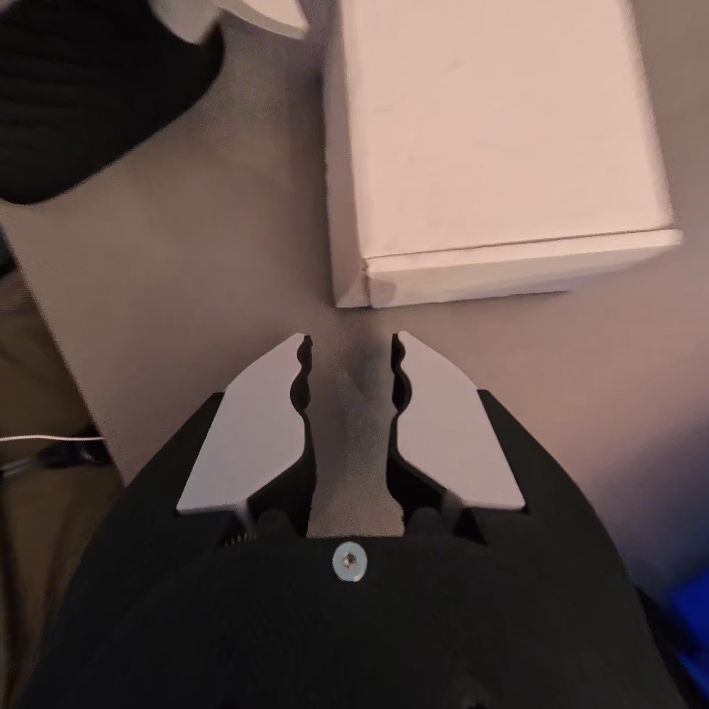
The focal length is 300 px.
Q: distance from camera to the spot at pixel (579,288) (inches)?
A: 6.0 in
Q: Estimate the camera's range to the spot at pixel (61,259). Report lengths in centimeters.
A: 18.8 cm
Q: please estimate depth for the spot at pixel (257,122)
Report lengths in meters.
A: 0.184 m
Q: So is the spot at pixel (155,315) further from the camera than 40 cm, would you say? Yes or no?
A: no
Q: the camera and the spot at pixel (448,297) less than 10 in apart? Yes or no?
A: yes
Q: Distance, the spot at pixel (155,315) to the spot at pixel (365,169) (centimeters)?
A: 14.6 cm
